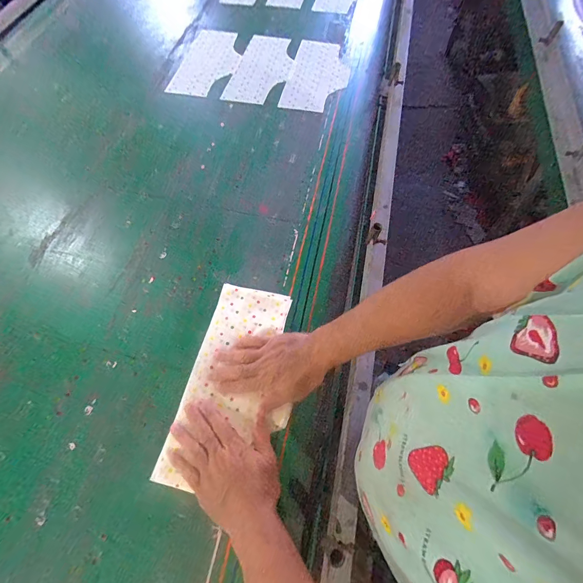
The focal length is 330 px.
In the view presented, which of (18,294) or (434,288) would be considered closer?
(434,288)

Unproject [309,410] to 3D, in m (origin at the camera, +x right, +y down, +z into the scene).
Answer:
(0.030, 0.193, 0.532)

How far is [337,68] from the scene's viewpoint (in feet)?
3.111

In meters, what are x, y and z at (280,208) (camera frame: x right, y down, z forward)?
(-0.023, -0.181, 0.715)

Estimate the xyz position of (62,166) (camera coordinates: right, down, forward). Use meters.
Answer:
(-0.558, -0.304, 0.794)

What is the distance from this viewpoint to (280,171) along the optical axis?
0.771 metres

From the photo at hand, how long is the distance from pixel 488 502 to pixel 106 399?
0.547 m

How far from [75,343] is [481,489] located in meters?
0.632

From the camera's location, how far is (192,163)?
784mm

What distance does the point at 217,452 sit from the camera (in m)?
0.468

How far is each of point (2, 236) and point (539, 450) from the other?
966 mm

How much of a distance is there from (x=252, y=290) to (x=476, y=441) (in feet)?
1.397

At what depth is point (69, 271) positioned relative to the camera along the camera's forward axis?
658 mm

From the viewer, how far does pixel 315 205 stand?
0.716m

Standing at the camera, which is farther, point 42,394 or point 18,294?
point 18,294

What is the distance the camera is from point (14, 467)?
0.498m

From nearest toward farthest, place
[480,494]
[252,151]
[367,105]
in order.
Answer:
[480,494] → [252,151] → [367,105]

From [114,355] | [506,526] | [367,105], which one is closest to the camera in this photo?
[506,526]

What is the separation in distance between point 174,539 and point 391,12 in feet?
4.943

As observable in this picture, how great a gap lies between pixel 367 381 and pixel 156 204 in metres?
0.576

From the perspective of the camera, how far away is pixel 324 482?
19.14 inches

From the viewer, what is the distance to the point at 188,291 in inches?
24.70

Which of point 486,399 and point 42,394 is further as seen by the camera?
point 42,394
